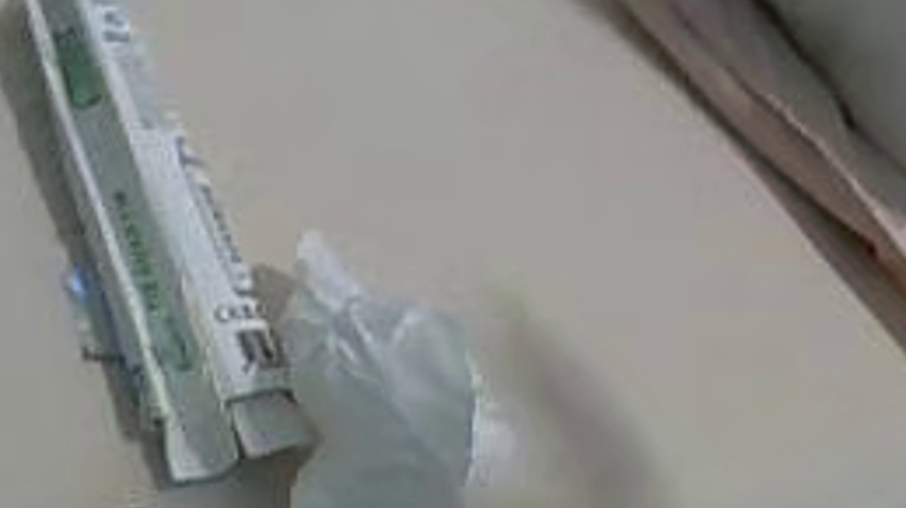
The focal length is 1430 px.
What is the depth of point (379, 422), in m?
0.350
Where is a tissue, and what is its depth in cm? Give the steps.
Location: (372, 432)
Edges: (311, 453), (479, 455)
Apparent size = sqrt((479 - 311)**2 + (455 - 453)**2) = 168 px
True size ~ 4.0 cm
Depth = focal length * true size / apparent size = 1430 * 4.0 / 168 = 34.0 cm
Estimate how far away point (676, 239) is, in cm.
45.2
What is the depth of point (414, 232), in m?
0.400
